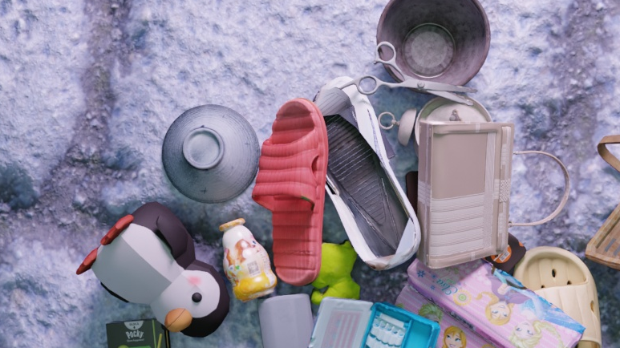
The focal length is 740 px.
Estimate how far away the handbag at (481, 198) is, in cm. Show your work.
Edges: (417, 196), (569, 196)
Actual size ≈ 19.2 cm
Size in pixels = 569 − 417 = 152 px
Distance = focal length × actual size ÷ size in pixels = 740 × 19.2 ÷ 152 = 93.5 cm
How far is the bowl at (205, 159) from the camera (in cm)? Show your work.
Edges: (210, 104), (210, 203)
Actual size ≈ 13.4 cm
Size in pixels = 203 − 104 = 99 px
Distance = focal length × actual size ÷ size in pixels = 740 × 13.4 ÷ 99 = 100.2 cm
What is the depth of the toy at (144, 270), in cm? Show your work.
Edges: (107, 233), (229, 310)
Actual size ≈ 19.2 cm
Size in pixels = √((229 − 107)² + (310 − 233)²) = 144 px
Distance = focal length × actual size ÷ size in pixels = 740 × 19.2 ÷ 144 = 98.7 cm
